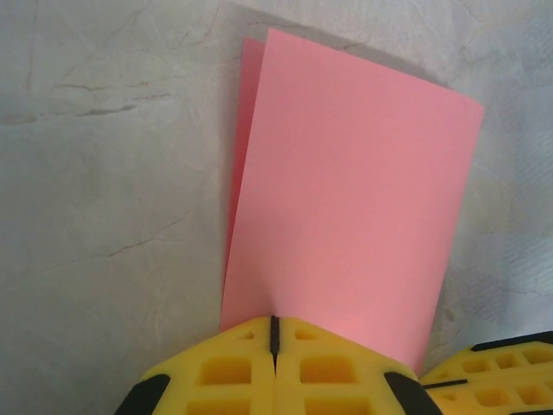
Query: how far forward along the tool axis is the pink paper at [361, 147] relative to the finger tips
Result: 0.026 metres
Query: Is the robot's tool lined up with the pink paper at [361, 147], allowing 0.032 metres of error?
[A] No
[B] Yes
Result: [A]
